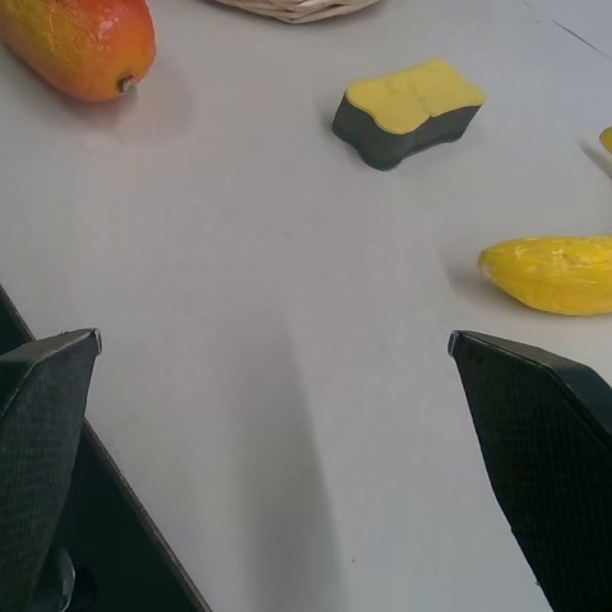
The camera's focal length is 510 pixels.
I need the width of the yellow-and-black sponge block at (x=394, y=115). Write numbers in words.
four centimetres

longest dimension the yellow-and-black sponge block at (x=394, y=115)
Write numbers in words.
seven centimetres

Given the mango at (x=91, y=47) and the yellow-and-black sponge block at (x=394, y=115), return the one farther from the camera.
the yellow-and-black sponge block

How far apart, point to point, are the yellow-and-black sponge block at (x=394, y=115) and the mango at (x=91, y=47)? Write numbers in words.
thirteen centimetres

